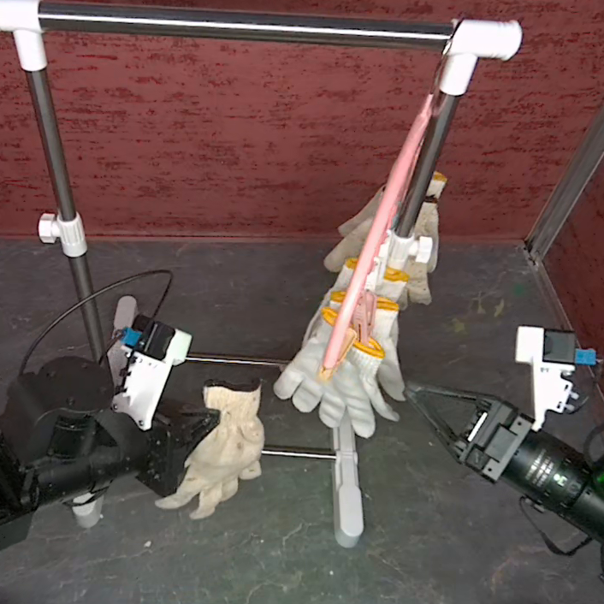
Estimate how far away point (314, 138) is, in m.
1.068
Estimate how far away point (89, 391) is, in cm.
44.7
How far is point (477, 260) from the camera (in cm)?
121.3
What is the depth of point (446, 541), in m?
0.868
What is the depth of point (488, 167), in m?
1.122
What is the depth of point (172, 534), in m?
0.868
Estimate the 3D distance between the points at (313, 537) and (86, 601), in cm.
31.8
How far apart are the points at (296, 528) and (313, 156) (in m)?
0.623
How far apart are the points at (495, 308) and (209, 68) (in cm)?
66.7
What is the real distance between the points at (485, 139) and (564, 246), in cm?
29.5
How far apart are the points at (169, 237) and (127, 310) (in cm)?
24.4
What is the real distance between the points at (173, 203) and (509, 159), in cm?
61.5
